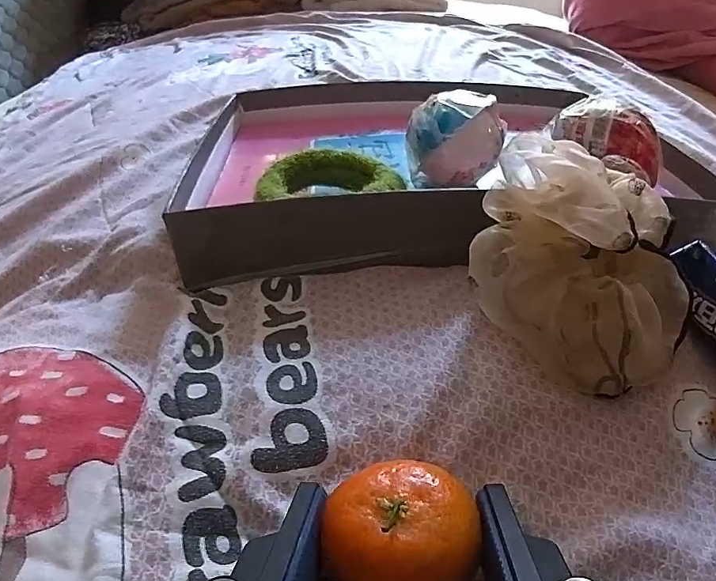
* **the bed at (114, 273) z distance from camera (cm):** 22
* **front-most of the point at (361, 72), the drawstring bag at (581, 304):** drawstring bag at (581, 304)
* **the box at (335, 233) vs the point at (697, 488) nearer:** point at (697, 488)
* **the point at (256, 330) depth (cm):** 18
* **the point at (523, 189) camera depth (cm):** 15
